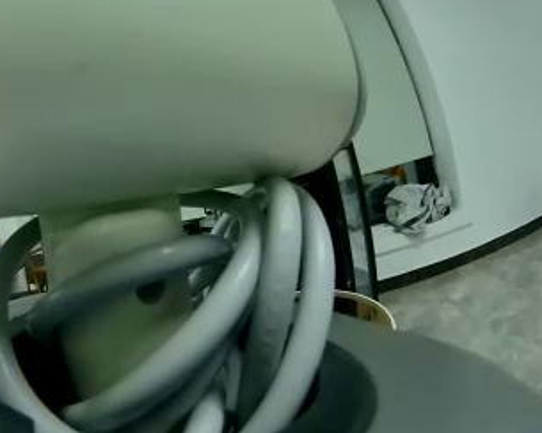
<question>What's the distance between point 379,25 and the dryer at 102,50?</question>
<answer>253.3 cm</answer>
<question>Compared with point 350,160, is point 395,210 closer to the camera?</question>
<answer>no</answer>
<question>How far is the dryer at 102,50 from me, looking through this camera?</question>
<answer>3.8 cm</answer>
